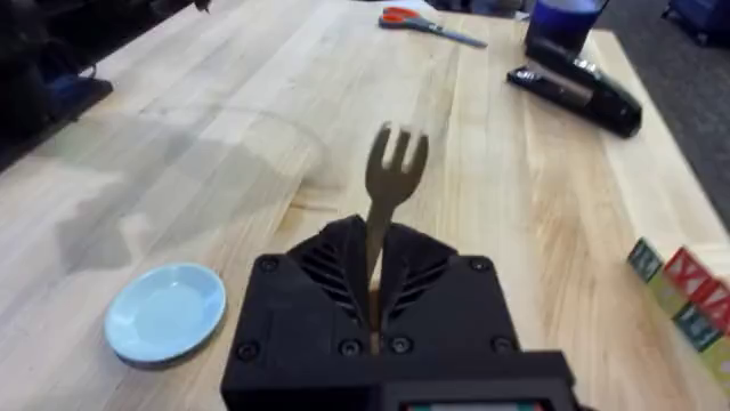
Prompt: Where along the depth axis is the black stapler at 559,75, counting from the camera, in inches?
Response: About 21.7 in.

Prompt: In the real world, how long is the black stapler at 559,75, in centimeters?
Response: About 15.7 cm.

